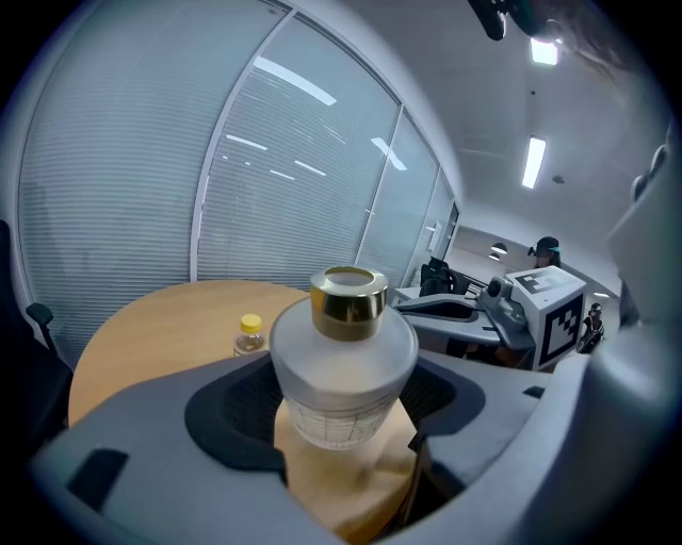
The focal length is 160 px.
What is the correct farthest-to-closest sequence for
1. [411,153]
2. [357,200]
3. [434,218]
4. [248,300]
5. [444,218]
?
[444,218] → [434,218] → [411,153] → [357,200] → [248,300]

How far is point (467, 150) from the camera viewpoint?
181.6cm

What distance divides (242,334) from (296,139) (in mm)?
920

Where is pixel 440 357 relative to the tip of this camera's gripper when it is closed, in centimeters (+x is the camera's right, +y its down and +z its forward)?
(3.7, -1.5, -4.9)

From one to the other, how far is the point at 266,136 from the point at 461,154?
10.796 ft

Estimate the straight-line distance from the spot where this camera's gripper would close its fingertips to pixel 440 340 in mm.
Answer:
86

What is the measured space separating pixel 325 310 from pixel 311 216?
38.18 inches

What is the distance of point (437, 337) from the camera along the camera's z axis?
0.129 meters

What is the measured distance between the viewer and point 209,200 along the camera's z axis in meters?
0.560

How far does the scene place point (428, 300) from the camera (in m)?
0.175

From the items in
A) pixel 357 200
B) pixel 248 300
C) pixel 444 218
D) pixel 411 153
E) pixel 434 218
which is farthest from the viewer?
pixel 444 218

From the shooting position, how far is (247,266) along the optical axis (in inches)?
31.49

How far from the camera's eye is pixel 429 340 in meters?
0.133

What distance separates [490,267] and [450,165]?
2.797 meters

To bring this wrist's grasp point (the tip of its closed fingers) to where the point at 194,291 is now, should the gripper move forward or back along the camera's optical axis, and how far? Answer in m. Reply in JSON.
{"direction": "forward", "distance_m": 0.435}

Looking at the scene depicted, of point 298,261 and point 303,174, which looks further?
point 298,261

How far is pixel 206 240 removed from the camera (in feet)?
2.011

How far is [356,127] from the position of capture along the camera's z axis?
84.9 centimetres

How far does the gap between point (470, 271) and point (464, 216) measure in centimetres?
141.8

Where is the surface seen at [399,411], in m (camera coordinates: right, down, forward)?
(0.154, 0.365, 0.333)

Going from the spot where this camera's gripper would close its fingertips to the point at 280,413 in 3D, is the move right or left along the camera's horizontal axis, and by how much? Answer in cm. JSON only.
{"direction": "left", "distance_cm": 13.4}

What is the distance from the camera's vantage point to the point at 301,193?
0.836 m

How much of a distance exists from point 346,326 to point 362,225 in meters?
1.274

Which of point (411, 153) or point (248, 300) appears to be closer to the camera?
point (248, 300)

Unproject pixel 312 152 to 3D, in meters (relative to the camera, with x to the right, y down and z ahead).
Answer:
(-0.156, -0.676, 0.771)

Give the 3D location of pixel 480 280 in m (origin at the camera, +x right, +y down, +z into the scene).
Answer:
(3.517, 0.182, 3.324)

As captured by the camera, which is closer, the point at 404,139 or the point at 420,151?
the point at 404,139
